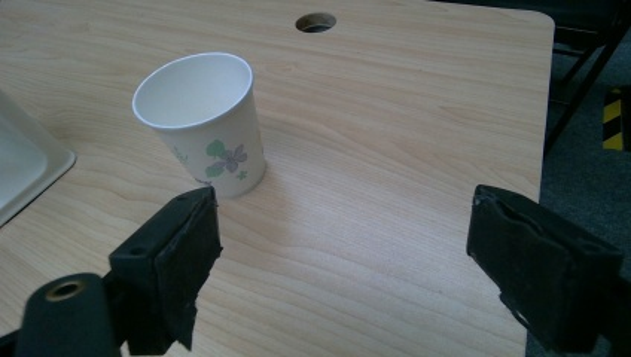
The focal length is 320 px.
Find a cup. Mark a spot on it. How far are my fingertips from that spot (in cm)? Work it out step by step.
Where the fingertips would meet: pixel (340, 197), depth: about 11.2 cm
Cup: pixel (194, 97), depth: about 22.5 cm
Forward = object depth - fingertip depth = 22.5 - 11.2 = 11.3 cm
Right of the fingertips: about -9.3 cm
Down from the fingertips: about -6.3 cm
Straight-line distance = sqrt(forward^2 + right^2 + down^2) = sqrt(11.3^2 + (-9.3)^2 + (-6.3)^2) = 15.9 cm
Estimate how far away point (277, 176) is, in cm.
24.9
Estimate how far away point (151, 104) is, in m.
0.201
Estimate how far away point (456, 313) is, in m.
0.178
